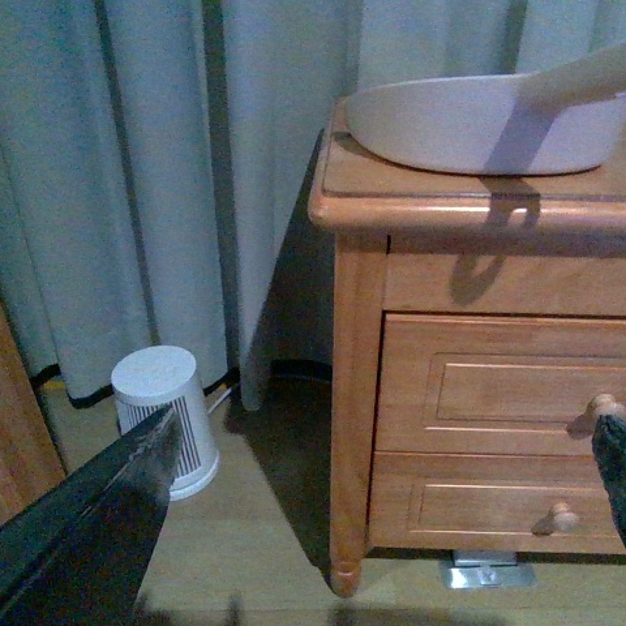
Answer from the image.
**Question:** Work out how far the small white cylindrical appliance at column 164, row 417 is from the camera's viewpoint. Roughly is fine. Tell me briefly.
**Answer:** Estimated at 0.10 m.

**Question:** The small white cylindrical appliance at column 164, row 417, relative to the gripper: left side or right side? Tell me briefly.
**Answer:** Left, that's it.

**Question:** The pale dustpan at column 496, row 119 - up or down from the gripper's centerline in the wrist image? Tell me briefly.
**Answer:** Up in the wrist-cam view.

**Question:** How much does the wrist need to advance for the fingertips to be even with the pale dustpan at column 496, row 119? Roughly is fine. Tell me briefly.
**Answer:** 0.28 m in the pointing direction.

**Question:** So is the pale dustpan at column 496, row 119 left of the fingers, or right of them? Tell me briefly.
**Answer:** right

